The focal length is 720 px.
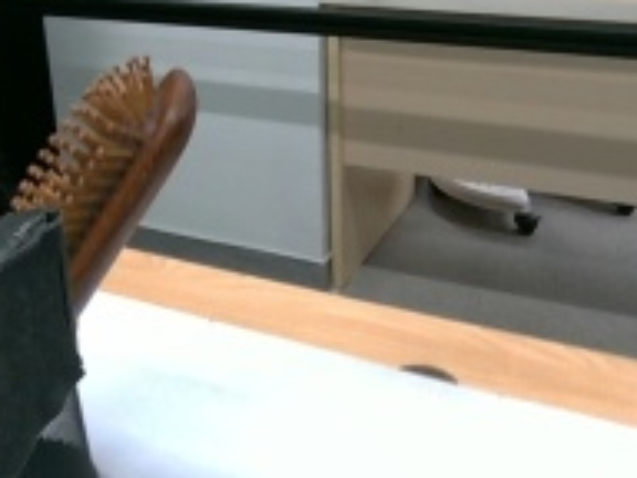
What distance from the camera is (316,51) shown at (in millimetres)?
1481

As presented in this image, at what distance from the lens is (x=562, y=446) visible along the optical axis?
39.2 centimetres

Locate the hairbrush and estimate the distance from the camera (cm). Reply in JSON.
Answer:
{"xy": [117, 164], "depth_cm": 25.8}

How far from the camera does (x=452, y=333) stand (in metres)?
0.523

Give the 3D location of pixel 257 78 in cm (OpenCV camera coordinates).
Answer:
(-13.3, -35.3, 156.0)

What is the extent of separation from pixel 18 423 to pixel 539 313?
1.665 metres

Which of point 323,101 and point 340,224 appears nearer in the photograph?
point 323,101

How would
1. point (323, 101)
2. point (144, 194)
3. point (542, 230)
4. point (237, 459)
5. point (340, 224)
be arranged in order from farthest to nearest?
point (542, 230) > point (340, 224) > point (323, 101) > point (237, 459) > point (144, 194)

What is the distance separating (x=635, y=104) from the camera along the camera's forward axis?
130.0cm

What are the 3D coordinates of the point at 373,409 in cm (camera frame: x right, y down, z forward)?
(3.2, 9.8, 42.3)

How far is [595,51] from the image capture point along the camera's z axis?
3.221 feet

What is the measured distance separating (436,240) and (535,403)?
1.564 m

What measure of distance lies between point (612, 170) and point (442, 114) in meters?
0.348

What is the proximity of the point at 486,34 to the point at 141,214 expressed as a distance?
88.3 centimetres

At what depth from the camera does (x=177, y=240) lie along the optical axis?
1845mm

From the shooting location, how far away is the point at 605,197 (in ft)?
4.610

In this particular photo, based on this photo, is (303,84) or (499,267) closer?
(303,84)

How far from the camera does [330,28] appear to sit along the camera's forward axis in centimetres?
113.7
